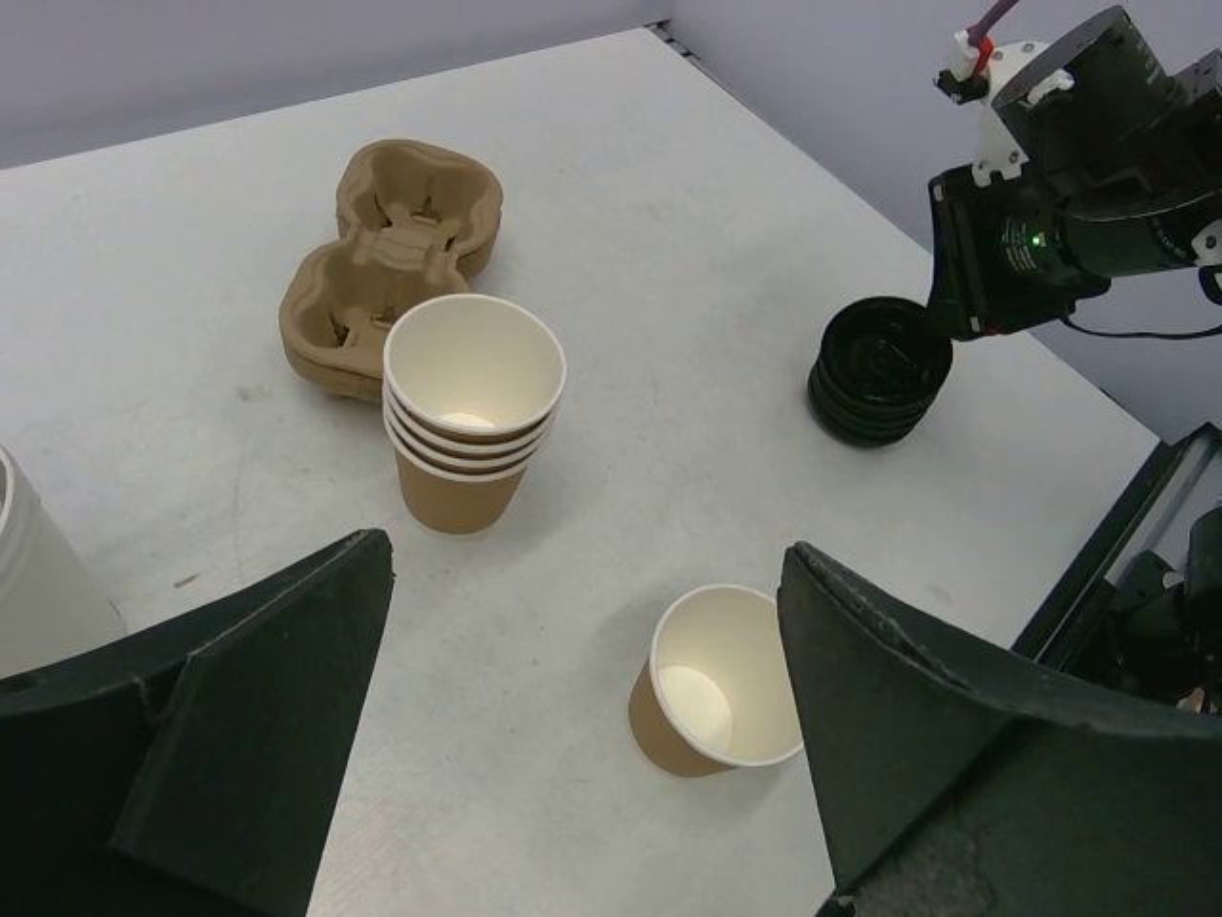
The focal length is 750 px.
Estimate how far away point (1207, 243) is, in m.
0.329
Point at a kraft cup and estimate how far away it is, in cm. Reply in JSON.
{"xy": [711, 707], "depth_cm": 43.4}
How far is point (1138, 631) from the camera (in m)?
0.503
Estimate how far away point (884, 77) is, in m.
0.755
